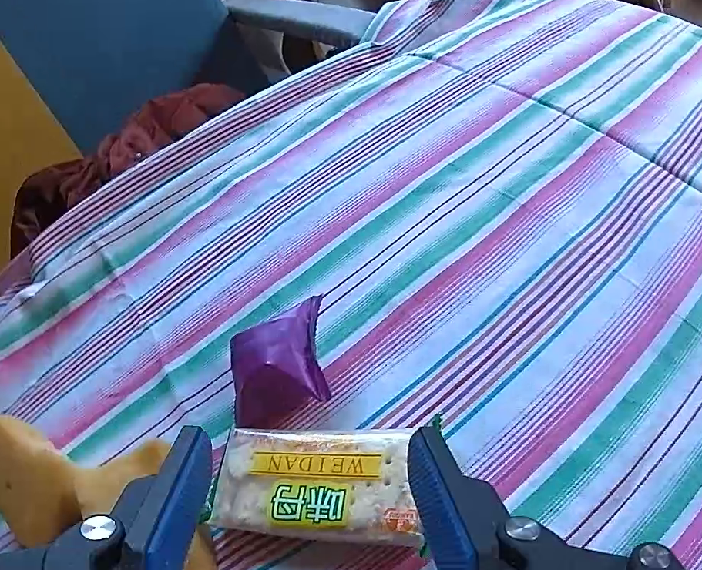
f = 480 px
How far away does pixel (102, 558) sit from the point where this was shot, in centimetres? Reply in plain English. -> The range from the camera to pixel (102, 558) is 6.2 cm.
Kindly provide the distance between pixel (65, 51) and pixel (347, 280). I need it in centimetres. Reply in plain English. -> The distance separating pixel (65, 51) and pixel (347, 280) is roughly 74.1 cm.
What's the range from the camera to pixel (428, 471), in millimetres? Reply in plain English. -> Pixel (428, 471) sits 94 mm from the camera.
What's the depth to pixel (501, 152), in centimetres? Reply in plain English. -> Seen from the camera, pixel (501, 152) lies at a depth of 30.6 cm.
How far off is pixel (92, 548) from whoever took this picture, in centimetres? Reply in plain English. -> Pixel (92, 548) appears at a camera distance of 6.3 cm.
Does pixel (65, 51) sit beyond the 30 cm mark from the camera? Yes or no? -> yes
